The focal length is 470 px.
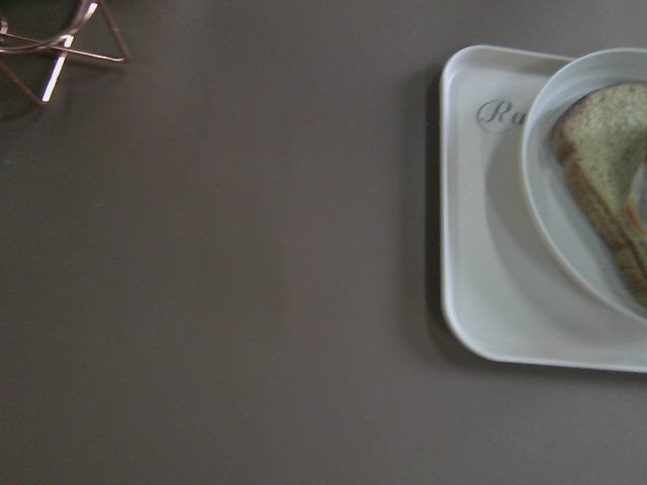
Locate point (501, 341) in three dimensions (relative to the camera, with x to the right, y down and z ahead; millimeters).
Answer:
(112, 60, 296)

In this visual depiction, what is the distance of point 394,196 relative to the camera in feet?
1.03

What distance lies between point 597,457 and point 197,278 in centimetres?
27.0

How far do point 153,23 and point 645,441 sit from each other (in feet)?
1.39

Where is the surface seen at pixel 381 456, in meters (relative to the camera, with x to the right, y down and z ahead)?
(0.033, 0.121, 0.270)

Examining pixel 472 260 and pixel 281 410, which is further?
pixel 472 260

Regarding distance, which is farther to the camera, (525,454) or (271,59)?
(271,59)

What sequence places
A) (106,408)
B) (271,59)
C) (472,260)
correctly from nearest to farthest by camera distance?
(106,408), (472,260), (271,59)

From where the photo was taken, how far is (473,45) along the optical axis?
0.36 metres

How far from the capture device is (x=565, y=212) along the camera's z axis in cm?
32.9

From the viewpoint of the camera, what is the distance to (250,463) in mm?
259

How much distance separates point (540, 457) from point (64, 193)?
1.076 feet

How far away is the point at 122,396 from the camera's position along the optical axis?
10.12 inches

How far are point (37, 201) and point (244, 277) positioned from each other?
0.13 m

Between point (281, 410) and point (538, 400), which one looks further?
point (538, 400)

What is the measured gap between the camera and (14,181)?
27.7cm

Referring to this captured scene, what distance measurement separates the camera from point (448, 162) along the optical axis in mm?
325

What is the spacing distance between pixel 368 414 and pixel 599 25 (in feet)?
1.19

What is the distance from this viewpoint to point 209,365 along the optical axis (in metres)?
0.27

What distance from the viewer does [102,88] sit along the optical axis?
30.4 centimetres

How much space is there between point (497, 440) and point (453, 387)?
4.0 cm

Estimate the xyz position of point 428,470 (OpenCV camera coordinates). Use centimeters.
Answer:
(6.0, 13.0, 27.2)

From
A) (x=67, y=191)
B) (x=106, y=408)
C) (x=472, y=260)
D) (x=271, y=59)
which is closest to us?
(x=106, y=408)
